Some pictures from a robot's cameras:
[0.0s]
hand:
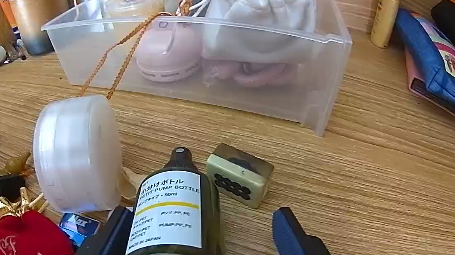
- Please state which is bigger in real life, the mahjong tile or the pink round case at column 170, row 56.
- the pink round case
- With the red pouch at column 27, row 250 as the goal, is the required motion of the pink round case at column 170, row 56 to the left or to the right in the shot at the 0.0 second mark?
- left
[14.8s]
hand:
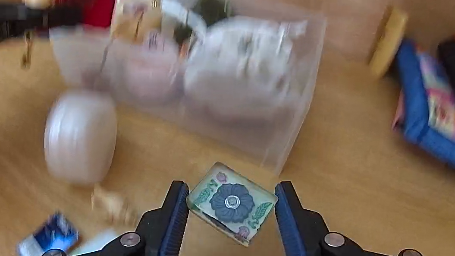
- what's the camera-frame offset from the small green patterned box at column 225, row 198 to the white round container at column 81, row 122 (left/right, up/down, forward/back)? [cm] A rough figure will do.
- left by 9 cm, up by 3 cm, forward by 4 cm
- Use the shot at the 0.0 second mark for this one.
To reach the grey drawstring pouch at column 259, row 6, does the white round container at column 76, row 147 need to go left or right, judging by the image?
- right
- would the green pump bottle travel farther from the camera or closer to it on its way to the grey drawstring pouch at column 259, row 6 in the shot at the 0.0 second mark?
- farther
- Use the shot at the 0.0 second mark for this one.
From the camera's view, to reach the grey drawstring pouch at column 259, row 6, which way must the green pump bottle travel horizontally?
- right
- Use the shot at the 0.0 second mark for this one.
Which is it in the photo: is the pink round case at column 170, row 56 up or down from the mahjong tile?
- up
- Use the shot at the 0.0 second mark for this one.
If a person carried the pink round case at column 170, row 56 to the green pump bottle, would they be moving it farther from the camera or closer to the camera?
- closer
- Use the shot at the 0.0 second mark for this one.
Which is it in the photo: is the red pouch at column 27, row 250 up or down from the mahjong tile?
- down
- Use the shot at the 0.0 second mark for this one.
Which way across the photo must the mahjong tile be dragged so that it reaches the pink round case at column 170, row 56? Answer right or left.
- left
